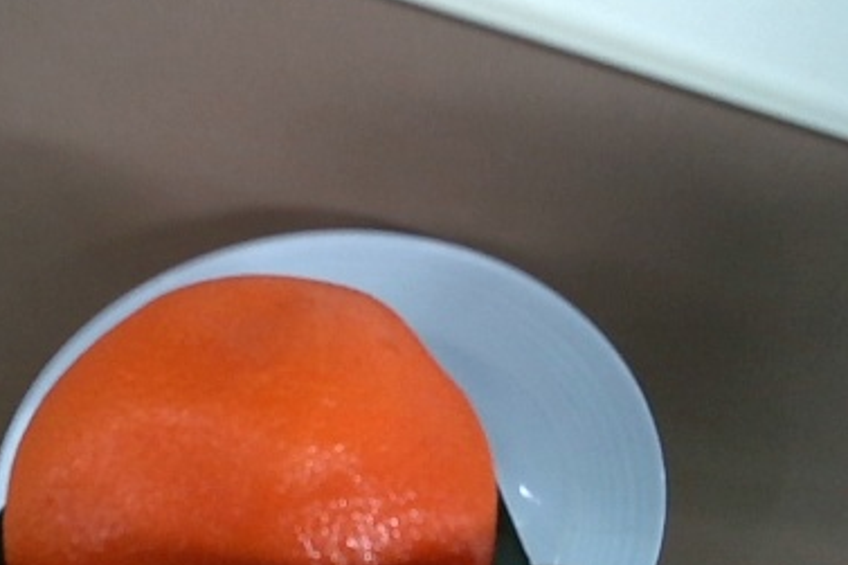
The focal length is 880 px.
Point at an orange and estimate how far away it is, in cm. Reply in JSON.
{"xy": [253, 494], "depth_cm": 10.4}
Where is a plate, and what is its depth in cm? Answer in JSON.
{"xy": [563, 408], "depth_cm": 27.7}
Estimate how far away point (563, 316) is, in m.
0.262
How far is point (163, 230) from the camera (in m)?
0.277
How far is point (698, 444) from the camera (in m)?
0.317
